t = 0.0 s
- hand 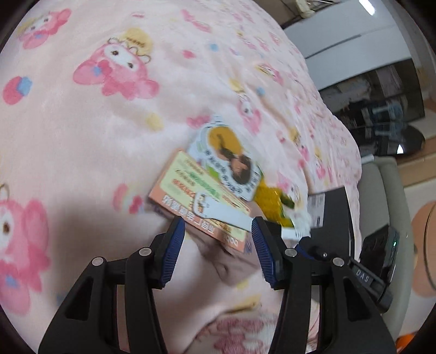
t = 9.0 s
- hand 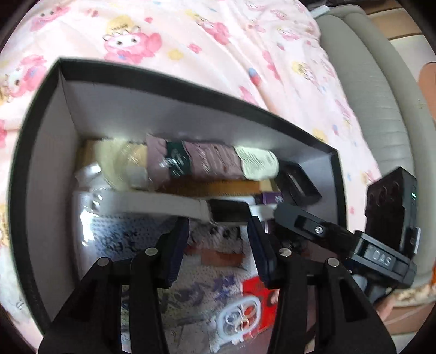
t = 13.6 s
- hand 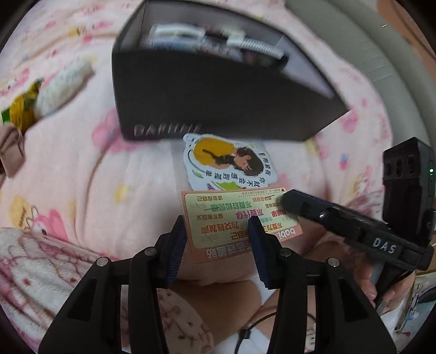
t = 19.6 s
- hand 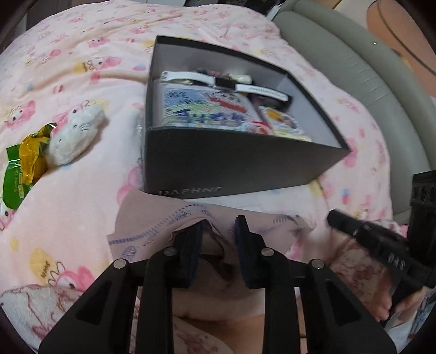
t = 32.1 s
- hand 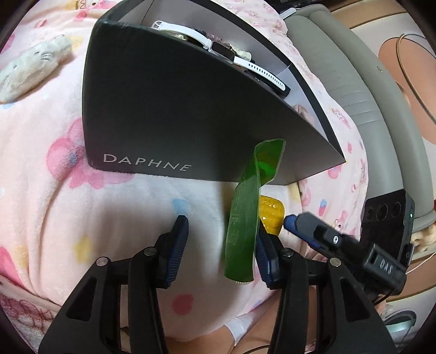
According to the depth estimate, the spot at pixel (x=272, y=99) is 7 cm from the camera.
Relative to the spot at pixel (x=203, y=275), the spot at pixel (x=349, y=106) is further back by 43 cm.
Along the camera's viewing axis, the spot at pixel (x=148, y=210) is 12 cm out.
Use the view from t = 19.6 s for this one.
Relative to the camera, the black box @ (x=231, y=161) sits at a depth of 15 cm.
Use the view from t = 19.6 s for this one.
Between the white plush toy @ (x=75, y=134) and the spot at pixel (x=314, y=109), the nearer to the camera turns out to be the white plush toy @ (x=75, y=134).
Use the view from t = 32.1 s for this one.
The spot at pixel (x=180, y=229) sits 10 cm from the camera.
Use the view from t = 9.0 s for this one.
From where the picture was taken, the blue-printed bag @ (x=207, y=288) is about 12 cm away.
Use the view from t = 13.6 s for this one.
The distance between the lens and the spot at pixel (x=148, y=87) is 11 cm.
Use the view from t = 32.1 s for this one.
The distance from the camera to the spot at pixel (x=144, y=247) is 11 cm.
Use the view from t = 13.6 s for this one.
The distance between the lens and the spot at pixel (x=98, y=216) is 12 cm.
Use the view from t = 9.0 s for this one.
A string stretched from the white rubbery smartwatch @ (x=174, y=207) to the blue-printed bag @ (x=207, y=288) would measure 8 cm.
